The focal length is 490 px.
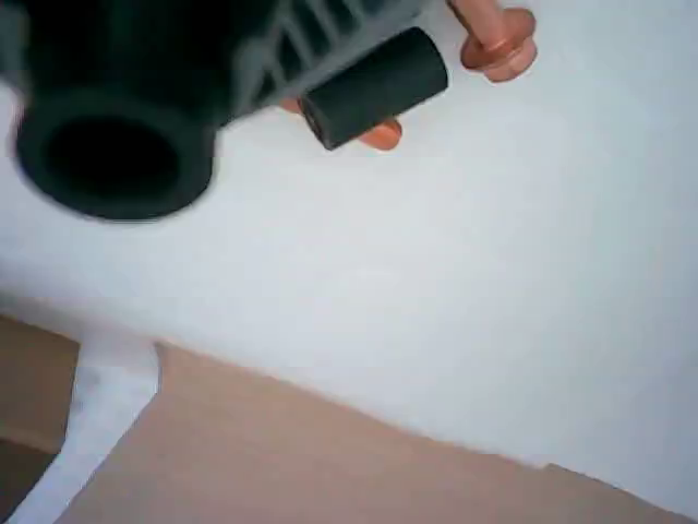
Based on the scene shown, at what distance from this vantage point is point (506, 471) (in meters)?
0.23

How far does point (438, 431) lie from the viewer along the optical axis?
0.24 m

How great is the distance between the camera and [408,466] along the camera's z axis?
0.753 feet

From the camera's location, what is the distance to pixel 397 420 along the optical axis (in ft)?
0.80

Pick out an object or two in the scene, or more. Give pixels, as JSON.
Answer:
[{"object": "loose sleeve", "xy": [376, 86]}]
